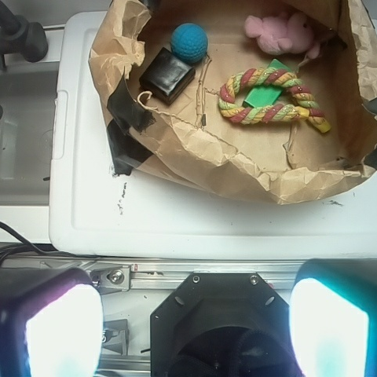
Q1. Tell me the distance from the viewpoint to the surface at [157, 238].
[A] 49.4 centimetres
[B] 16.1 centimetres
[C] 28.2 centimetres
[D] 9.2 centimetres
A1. C

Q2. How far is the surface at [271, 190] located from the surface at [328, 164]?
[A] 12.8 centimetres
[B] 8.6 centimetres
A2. A

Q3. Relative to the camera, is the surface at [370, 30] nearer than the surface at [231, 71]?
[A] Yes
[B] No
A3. A

